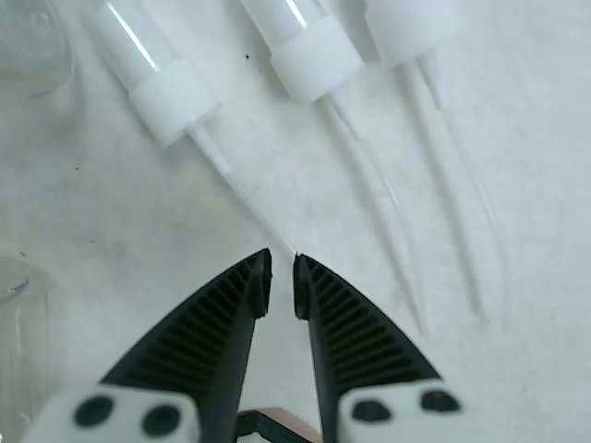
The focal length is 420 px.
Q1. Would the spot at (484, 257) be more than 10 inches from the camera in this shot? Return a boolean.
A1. false

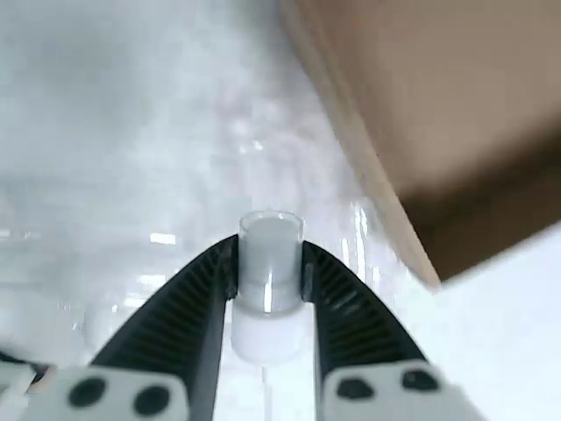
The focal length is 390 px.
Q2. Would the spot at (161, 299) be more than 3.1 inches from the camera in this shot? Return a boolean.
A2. true

